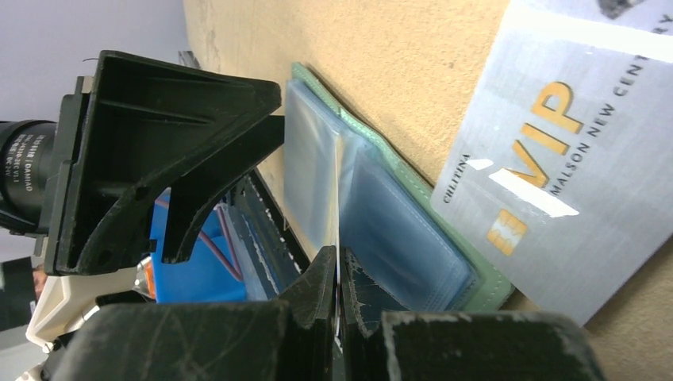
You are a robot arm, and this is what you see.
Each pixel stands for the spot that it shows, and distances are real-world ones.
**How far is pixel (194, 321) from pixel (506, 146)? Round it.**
approx. 0.09 metres

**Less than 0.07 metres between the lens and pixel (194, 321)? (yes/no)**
yes

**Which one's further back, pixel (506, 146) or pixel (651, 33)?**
pixel (506, 146)

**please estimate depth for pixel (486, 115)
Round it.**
approx. 0.10 metres

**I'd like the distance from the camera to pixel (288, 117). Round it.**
approx. 0.21 metres

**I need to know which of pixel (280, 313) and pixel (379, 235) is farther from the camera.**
pixel (379, 235)

